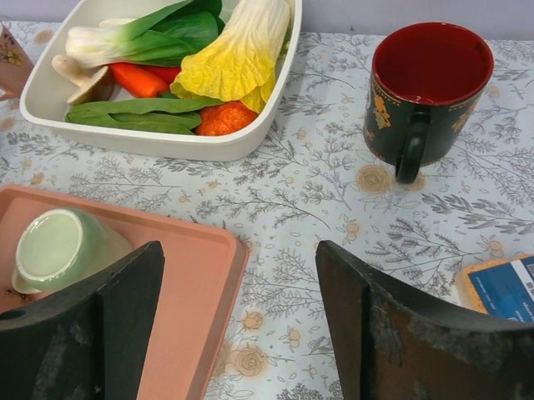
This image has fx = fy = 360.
**Once the photo is flipped top to bottom, which side of the frame holds the dark mug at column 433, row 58, left or right?**
right

**Which way does the dark mug travel if it's shoved outward, away from the photo's middle, left or right?**
right

